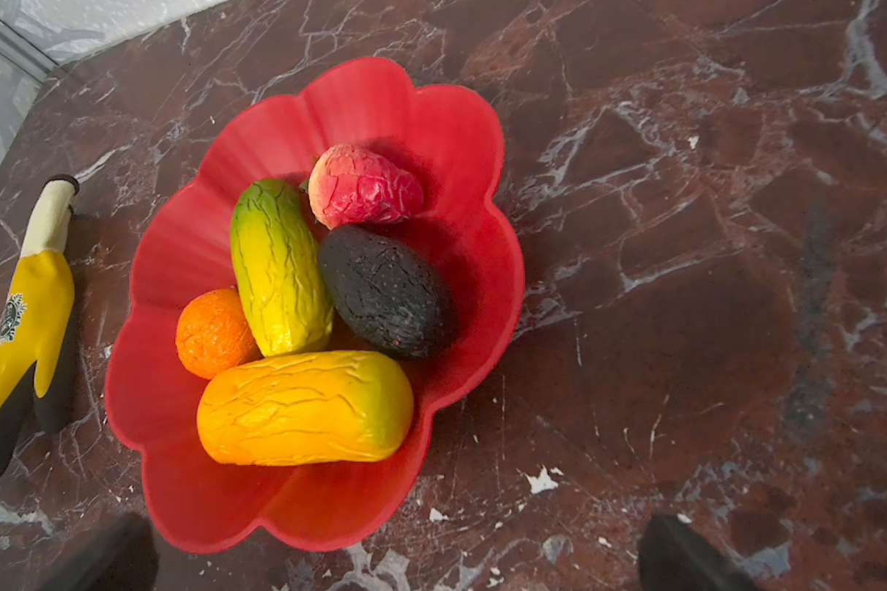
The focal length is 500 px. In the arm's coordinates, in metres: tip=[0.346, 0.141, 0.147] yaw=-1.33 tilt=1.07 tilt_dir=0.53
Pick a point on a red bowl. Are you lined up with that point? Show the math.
Red bowl: at (392, 116)
Going straight down, the gripper lands at: (545, 547)
Error right in the image ≈ -0.047 m
Error up in the image ≈ 0.208 m
Image right, in the arm's axes = (cos(yaw), sin(yaw)) = (cos(-1.33), sin(-1.33)) = (0.238, -0.971)
Image up, in the arm's axes = (-sin(yaw), cos(yaw)) = (0.971, 0.238)
Move = error right · image right + error up · image up = -0.047 · (0.238, -0.971) + 0.208 · (0.971, 0.238) = (0.191, 0.095) m
New position = tip + move = (0.346, 0.141) + (0.191, 0.095) = (0.537, 0.236) m
Length of the move = √(0.191² + 0.095²) = 0.213 m
Lined up (within 0.02 m)? 0.213 ≥ 0.02, so no
